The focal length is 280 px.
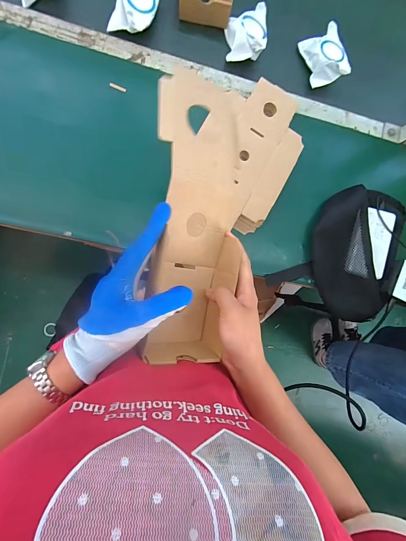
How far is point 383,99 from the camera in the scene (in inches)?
40.95

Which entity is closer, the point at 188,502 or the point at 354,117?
the point at 188,502

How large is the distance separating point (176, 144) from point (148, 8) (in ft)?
1.286

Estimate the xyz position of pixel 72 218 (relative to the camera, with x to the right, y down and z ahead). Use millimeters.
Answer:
(-236, -95, 499)

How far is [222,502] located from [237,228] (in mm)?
437

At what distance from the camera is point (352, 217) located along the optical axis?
0.570 metres

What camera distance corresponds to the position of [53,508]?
15.4 centimetres

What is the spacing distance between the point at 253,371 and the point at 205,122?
1.022 ft

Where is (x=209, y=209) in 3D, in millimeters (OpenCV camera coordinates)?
(8, -76, 343)

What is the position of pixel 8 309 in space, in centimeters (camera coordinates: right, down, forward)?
(-83.5, 16.8, 117.9)

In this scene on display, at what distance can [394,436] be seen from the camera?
1416 millimetres

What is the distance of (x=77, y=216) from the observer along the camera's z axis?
503mm

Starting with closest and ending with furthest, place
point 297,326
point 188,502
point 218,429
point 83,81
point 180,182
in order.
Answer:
point 188,502 → point 218,429 → point 180,182 → point 83,81 → point 297,326

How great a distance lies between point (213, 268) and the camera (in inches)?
14.79

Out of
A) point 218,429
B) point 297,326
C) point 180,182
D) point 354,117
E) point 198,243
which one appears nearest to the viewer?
point 218,429

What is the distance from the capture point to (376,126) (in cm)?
61.4

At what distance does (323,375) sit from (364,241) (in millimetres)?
979

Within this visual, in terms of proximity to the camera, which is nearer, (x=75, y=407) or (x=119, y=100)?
(x=75, y=407)

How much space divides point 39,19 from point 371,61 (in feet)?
3.536

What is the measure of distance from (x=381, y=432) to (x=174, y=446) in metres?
1.721

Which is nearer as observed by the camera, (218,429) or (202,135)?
(218,429)

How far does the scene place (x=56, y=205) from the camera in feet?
1.615

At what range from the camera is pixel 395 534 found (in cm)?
24.8
